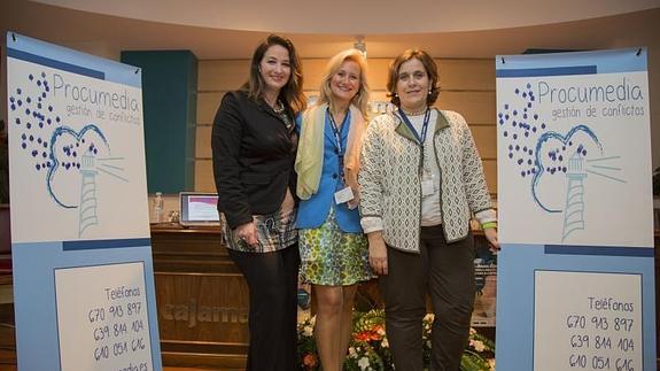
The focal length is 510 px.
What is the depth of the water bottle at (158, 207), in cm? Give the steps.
Edge pixels: (158, 191), (158, 222)
Actual span: about 24.9 cm
Apparent span = 222 - 191 = 31 px
Depth = focal length * actual span / apparent span = 510 * 24.9 / 31 = 409.6 cm
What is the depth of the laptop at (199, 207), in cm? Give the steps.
Edge pixels: (179, 212), (219, 212)
Actual span: about 25.6 cm
Apparent span = 219 - 179 = 40 px
Depth = focal length * actual span / apparent span = 510 * 25.6 / 40 = 326.4 cm
